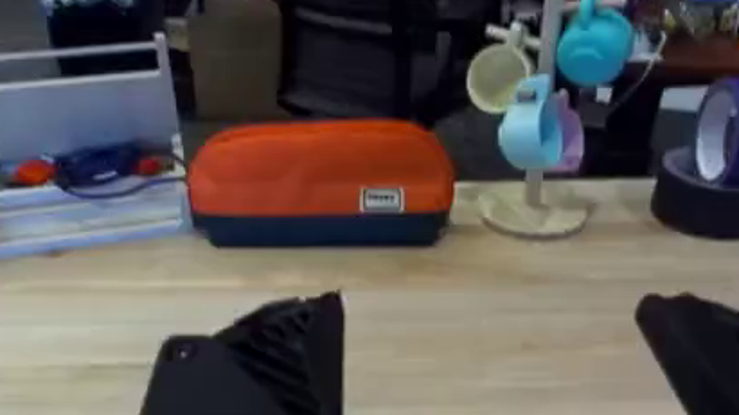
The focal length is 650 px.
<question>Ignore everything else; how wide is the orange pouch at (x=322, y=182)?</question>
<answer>Around 0.105 metres</answer>
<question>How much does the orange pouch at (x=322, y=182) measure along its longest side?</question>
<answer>Around 0.229 metres</answer>
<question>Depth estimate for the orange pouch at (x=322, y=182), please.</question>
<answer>Around 0.558 metres</answer>
